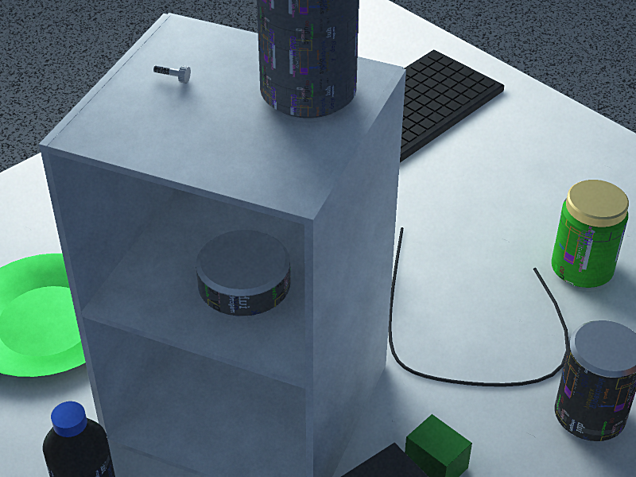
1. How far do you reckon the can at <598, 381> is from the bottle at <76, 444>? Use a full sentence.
The can at <598, 381> and the bottle at <76, 444> are 1.6 feet apart.
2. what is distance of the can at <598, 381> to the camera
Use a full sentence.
From where the picture was taken, the can at <598, 381> is about 3.5 feet away.
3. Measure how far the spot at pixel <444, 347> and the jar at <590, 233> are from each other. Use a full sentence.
Measured point to point, the spot at pixel <444, 347> and the jar at <590, 233> are 0.7 feet apart.
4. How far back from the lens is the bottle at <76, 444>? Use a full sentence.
The bottle at <76, 444> is at a depth of 3.3 feet.
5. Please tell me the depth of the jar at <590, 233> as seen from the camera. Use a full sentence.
From the viewpoint of this photo, the jar at <590, 233> is 4.1 feet away.
